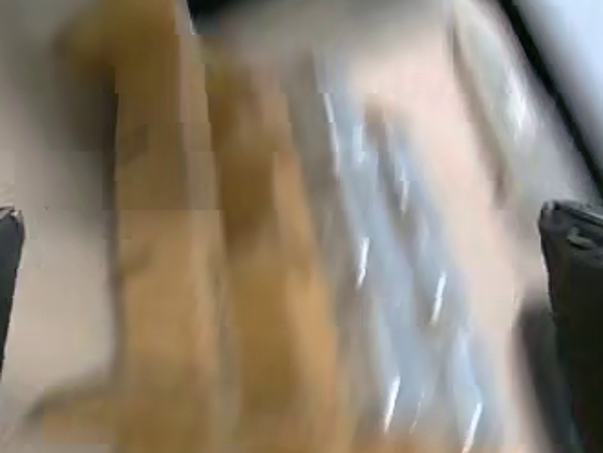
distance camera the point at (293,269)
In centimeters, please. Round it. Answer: 22
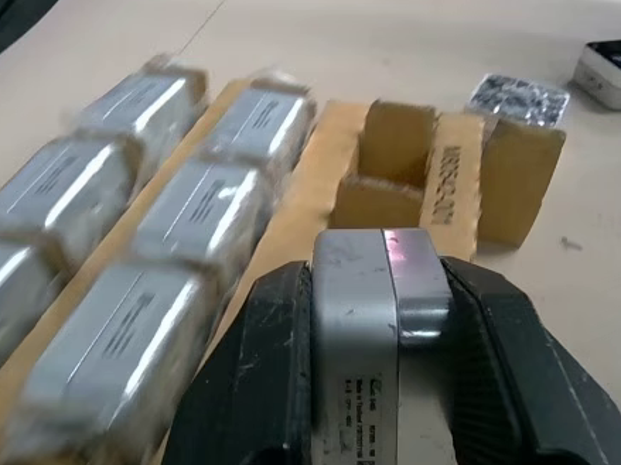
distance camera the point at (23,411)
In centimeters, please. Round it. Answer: 10
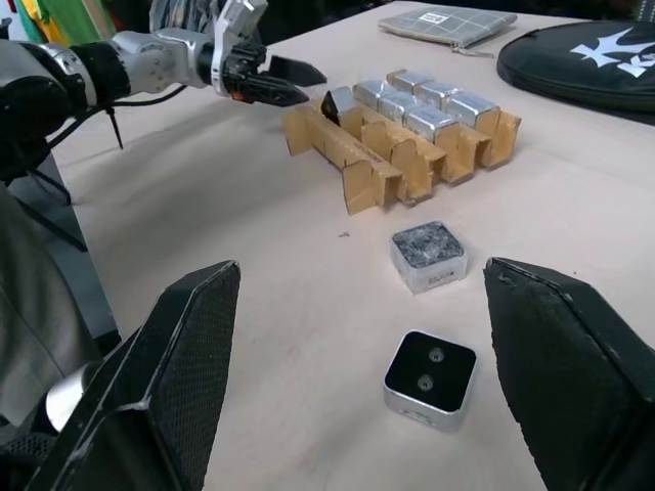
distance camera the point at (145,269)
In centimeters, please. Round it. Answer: 34
